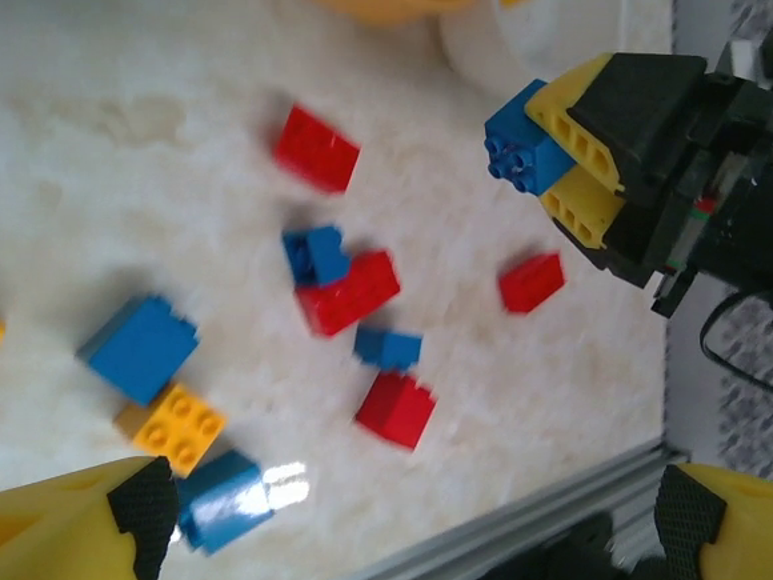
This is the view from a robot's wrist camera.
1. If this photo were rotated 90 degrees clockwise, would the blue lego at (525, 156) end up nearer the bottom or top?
bottom
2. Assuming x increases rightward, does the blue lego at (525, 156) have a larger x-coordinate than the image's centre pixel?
yes
